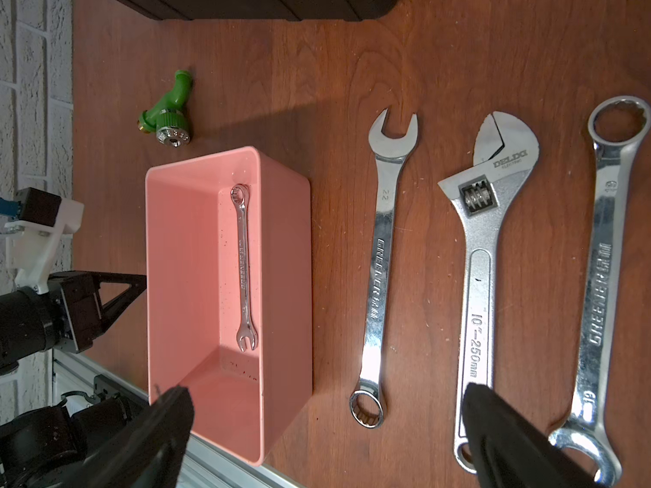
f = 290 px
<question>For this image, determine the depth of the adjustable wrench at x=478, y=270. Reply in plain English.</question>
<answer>The depth is 8.2 inches.</answer>
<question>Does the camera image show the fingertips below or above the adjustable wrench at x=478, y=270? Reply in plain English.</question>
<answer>The fingertips appear below the adjustable wrench at x=478, y=270 in the camera image.</answer>
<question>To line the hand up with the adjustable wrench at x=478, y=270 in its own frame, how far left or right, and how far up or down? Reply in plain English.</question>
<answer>Go 4.1 inches right and 0.9 inches down.</answer>
